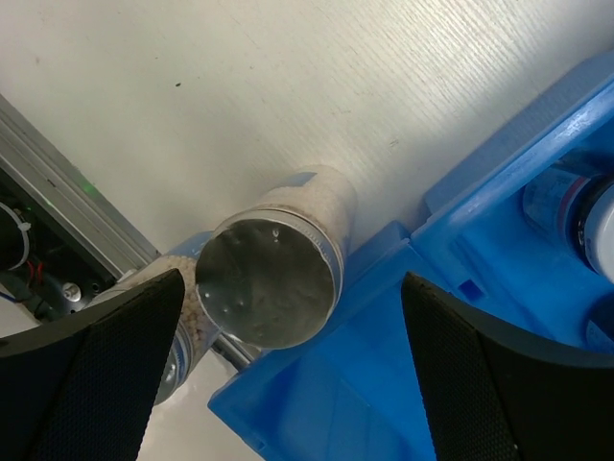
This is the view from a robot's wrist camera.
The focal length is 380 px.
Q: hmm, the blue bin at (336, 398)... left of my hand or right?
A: Right.
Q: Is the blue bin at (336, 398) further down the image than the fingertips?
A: Yes.
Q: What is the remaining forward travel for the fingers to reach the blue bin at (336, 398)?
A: About 0.008 meters.
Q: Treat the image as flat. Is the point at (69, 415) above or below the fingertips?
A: Below.
